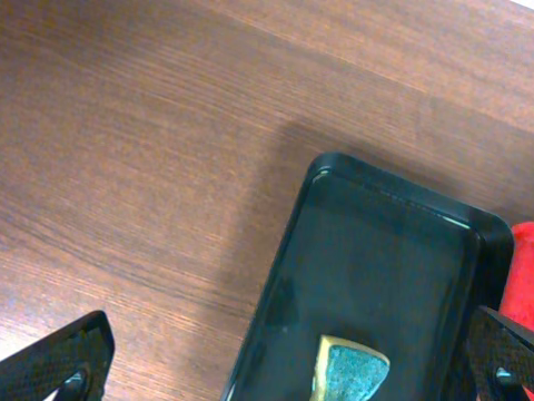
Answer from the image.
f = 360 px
1. What planar nudge makes the fingers point straight at the sponge in cm? Leave out the unit. Use signs: + is right and up.
[+4.7, -16.8]
2. I want to know the distance between the gripper fingertips and the black tray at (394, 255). Measure in cm. Leave out the unit.
25.6
3. Estimate how much forward motion is left before the fingertips come level with the sponge. Measure in cm. Leave out the unit.
12.6
